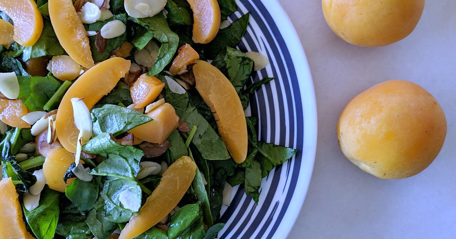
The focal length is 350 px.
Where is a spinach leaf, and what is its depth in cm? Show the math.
Position in the image: (195, 118)
Endpoints: (159, 75), (221, 159)
Apparent size = √((221 − 159)² + (159 − 75)²) = 104 px
Physical size ≈ 5.1 cm
Distance = focal length × physical size / apparent size = 350 × 5.1 / 104 = 17.2 cm
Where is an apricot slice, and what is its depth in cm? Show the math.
Position in the image: (223, 107)
Endpoints: (202, 60), (244, 159)
Apparent size = √((244 − 202)² + (159 − 60)²) = 108 px
Physical size ≈ 5.3 cm
Distance = focal length × physical size / apparent size = 350 × 5.3 / 108 = 17.2 cm
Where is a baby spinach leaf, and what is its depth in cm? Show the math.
Position in the image: (116, 120)
Endpoints: (92, 120), (151, 118)
Apparent size = √((151 − 92)² + (120 − 118)²) = 59 px
Physical size ≈ 2.6 cm
Distance = focal length × physical size / apparent size = 350 × 2.6 / 59 = 15.4 cm
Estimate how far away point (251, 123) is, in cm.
18.2
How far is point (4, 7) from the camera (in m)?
0.162
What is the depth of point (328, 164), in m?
0.204
